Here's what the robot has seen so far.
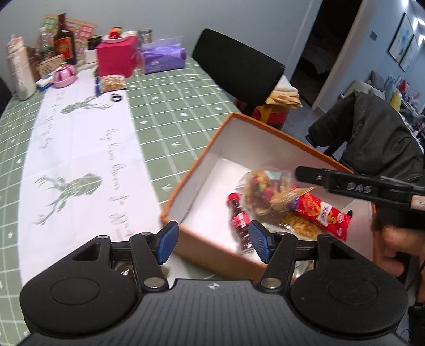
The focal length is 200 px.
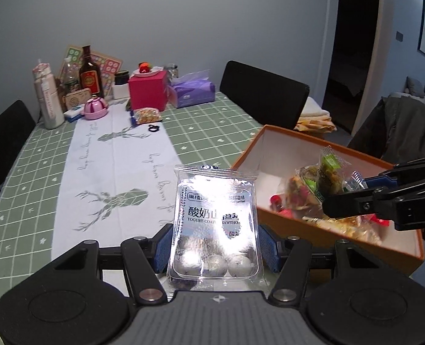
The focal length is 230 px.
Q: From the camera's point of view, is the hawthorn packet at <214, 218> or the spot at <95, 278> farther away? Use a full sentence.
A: Comparing the hawthorn packet at <214, 218> and the spot at <95, 278>, the more distant object is the hawthorn packet at <214, 218>.
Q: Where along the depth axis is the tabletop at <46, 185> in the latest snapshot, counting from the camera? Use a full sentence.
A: The camera is separated from the tabletop at <46, 185> in the latest snapshot by 17.3 inches.
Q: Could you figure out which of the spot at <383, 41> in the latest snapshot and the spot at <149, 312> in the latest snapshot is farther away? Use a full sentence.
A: Between the spot at <383, 41> in the latest snapshot and the spot at <149, 312> in the latest snapshot, the object deeper in the scene is the spot at <383, 41> in the latest snapshot.
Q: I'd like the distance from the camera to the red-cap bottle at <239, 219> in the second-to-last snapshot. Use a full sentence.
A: From the lens, the red-cap bottle at <239, 219> in the second-to-last snapshot is about 11.8 inches away.
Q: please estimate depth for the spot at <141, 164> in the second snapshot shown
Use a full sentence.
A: The camera is separated from the spot at <141, 164> in the second snapshot shown by 19.9 inches.
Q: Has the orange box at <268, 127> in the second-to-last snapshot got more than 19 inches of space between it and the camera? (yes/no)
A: No
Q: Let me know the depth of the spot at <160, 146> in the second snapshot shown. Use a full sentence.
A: The distance from the camera to the spot at <160, 146> in the second snapshot shown comes out to 22.3 inches.
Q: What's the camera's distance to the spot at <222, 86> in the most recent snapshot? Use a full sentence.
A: Relative to the camera, the spot at <222, 86> in the most recent snapshot sits at a depth of 36.4 inches.
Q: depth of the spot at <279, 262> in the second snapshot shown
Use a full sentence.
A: The camera sees the spot at <279, 262> in the second snapshot shown at a depth of 4.0 inches.
